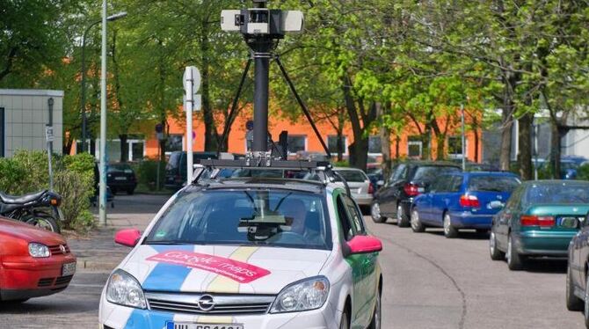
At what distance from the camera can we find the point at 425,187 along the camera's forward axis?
3100 centimetres

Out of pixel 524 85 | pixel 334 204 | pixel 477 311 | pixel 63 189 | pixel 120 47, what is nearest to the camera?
pixel 334 204

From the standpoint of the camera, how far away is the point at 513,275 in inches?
772

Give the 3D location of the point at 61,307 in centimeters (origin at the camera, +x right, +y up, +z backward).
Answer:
(-254, -156, -1373)

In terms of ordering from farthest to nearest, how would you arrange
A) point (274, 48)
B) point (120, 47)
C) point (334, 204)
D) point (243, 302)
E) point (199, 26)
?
1. point (120, 47)
2. point (199, 26)
3. point (274, 48)
4. point (334, 204)
5. point (243, 302)

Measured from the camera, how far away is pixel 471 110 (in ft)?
151

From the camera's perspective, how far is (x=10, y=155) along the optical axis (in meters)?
32.3

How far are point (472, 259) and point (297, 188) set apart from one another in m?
13.3

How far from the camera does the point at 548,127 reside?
7144 centimetres

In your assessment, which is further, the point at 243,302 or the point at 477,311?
the point at 477,311

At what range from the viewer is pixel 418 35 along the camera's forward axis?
103 ft

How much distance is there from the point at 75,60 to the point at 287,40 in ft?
93.8

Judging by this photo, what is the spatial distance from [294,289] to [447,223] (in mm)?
20344

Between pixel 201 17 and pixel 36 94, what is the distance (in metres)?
16.7

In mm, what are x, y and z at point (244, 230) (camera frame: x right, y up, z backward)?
(-369, -493, -9352)

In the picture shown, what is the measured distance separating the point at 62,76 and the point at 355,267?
46.1 m

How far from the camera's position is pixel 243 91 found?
4984 centimetres

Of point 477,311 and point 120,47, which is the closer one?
point 477,311

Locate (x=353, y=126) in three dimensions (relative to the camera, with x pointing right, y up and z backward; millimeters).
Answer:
(2274, 1466, -48250)

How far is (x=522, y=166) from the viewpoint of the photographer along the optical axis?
35.0m

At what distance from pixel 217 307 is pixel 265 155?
3003 millimetres

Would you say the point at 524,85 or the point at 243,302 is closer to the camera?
the point at 243,302

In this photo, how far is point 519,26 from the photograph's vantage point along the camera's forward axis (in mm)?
27234
